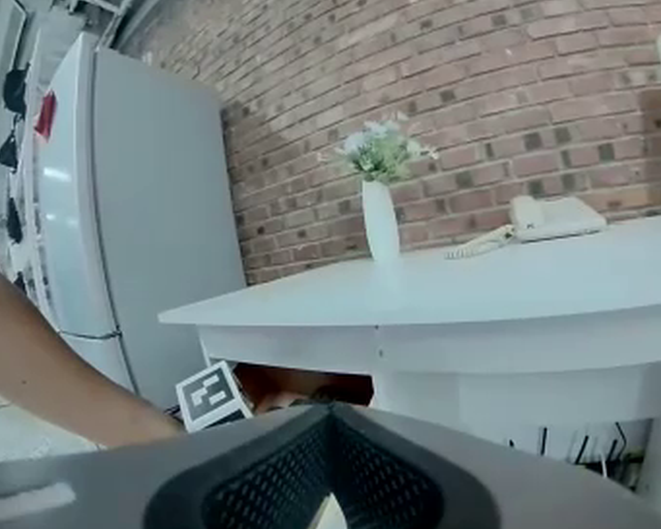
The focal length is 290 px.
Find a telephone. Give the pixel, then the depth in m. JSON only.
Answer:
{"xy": [553, 219], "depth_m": 0.468}

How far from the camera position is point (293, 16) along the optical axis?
3.063 feet

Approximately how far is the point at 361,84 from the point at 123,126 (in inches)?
29.86

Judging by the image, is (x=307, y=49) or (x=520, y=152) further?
(x=307, y=49)

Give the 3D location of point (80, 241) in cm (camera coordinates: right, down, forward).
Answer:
(-65.8, -6.1, 63.5)

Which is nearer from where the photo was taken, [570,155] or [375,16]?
[570,155]

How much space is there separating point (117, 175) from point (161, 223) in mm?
203

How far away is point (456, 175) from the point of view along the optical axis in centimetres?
74.5

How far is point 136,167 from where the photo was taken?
0.790 metres

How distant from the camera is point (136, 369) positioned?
723mm

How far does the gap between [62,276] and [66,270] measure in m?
0.054

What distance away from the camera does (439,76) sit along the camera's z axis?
727mm

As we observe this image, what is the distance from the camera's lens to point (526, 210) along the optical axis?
500mm

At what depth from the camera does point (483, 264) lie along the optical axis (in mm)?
368

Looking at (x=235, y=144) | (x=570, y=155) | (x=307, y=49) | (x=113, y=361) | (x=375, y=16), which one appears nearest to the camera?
(x=570, y=155)

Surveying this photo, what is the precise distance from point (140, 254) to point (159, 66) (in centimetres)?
141.1

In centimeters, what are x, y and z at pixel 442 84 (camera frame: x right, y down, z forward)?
(31.8, -51.4, 72.5)

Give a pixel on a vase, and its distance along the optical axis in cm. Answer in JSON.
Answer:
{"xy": [382, 202], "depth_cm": 66.4}

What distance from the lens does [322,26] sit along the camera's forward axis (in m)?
0.882
